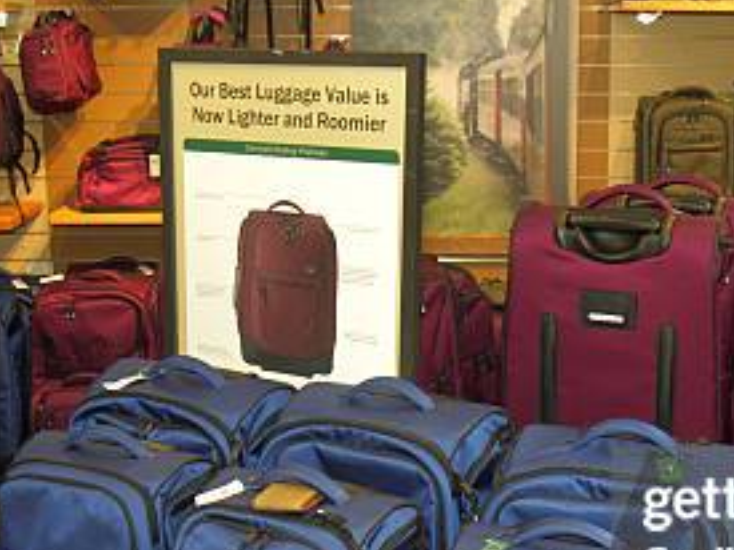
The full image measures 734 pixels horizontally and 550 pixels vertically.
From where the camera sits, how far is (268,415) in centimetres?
282

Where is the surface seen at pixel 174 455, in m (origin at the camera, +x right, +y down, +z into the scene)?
(-0.35, 0.33, 2.59)

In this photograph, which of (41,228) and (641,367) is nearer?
(641,367)

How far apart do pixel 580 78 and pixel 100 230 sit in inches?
85.4

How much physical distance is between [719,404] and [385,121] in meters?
0.96

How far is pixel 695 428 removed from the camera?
120 inches

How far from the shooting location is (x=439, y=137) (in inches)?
238

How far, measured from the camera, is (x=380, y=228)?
10.2 ft

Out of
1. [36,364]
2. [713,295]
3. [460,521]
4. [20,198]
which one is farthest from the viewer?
[20,198]

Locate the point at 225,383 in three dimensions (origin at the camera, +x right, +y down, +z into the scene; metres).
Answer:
(-0.29, 0.22, 2.92)

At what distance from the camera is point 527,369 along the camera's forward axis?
3.16 metres

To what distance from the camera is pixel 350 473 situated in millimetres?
2564

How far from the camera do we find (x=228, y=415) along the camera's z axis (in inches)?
108

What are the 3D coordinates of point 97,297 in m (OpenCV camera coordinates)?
(-0.95, 0.08, 5.08)

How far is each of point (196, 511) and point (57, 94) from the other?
3.50m

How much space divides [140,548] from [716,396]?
1323mm

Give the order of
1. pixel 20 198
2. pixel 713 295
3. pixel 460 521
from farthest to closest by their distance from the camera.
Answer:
pixel 20 198
pixel 713 295
pixel 460 521

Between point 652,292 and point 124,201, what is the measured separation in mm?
2967

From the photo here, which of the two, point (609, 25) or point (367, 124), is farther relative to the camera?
point (609, 25)

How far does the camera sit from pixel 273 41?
5915mm

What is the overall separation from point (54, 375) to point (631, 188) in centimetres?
270

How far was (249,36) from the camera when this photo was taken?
5.94m

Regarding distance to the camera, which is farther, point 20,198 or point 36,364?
point 20,198
